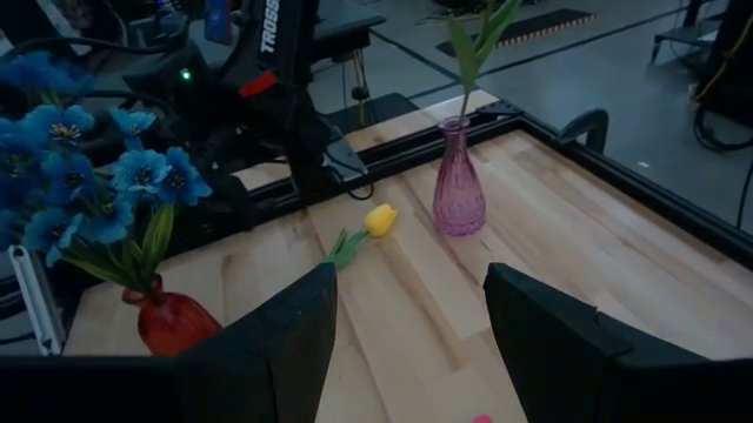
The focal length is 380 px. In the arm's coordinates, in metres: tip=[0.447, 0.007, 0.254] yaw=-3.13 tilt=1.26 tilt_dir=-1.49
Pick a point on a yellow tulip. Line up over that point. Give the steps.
Yellow tulip: pixel (379, 220)
Where the gripper would land: below the image
Error right in the image ≈ -0.062 m
Error up in the image ≈ 0.308 m
Image right, in the arm's axes = (cos(yaw), sin(yaw)) = (cos(-3.13), sin(-3.13)) = (-1.000, -0.012)
Image up, in the arm's axes = (-sin(yaw), cos(yaw)) = (0.012, -1.000)
Move = error right * image right + error up * image up = -0.062 * (-1.000, -0.012) + 0.308 * (0.012, -1.000) = (0.066, -0.307) m
Target = tip + move = (0.447, 0.007) + (0.066, -0.307) = (0.513, -0.300) m
Distance to move = sqrt(0.066^2 + (-0.307)^2) = 0.314 m
Lined up to begin with (within 0.02 m)? 0.314 >= 0.02, so no
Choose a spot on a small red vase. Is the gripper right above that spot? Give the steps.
Small red vase: pixel (174, 323)
Where the gripper would land: below the image
Error right in the image ≈ -0.258 m
Error up in the image ≈ 0.149 m
Image right, in the arm's axes = (cos(yaw), sin(yaw)) = (cos(-3.13), sin(-3.13)) = (-1.000, -0.012)
Image up, in the arm's axes = (-sin(yaw), cos(yaw)) = (0.012, -1.000)
Move = error right * image right + error up * image up = -0.258 * (-1.000, -0.012) + 0.149 * (0.012, -1.000) = (0.260, -0.146) m
Target = tip + move = (0.447, 0.007) + (0.260, -0.146) = (0.707, -0.139) m
Distance to move = sqrt(0.260^2 + (-0.146)^2) = 0.298 m
Lined up (within 0.02 m)? 0.298 >= 0.02, so no
